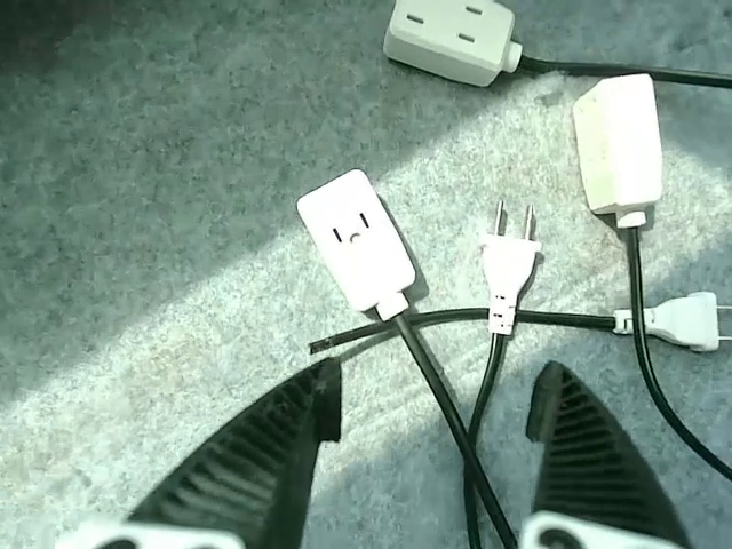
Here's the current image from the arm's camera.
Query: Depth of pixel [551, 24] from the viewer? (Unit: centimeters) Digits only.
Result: 24.1
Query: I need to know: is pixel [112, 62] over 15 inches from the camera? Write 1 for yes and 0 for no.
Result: 0
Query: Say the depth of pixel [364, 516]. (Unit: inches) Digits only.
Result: 8.4
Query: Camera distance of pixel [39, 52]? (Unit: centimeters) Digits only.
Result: 23.3
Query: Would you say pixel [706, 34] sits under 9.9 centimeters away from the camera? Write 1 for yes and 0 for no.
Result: 0
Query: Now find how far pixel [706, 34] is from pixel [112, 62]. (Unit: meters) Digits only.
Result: 0.275
